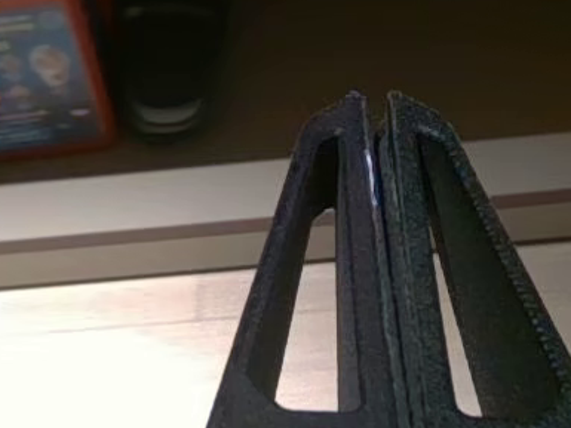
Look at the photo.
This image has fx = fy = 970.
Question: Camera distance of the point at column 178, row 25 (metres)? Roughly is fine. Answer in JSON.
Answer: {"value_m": 0.99}

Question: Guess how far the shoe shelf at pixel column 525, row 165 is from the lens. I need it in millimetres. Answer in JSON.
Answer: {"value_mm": 909}

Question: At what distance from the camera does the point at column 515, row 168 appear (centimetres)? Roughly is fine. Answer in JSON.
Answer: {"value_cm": 91}

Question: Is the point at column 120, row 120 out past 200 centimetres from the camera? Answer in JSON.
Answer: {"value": false}

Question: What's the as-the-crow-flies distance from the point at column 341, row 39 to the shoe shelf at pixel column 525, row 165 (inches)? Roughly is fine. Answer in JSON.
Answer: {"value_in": 10}

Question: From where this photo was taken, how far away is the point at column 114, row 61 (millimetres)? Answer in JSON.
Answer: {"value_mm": 958}

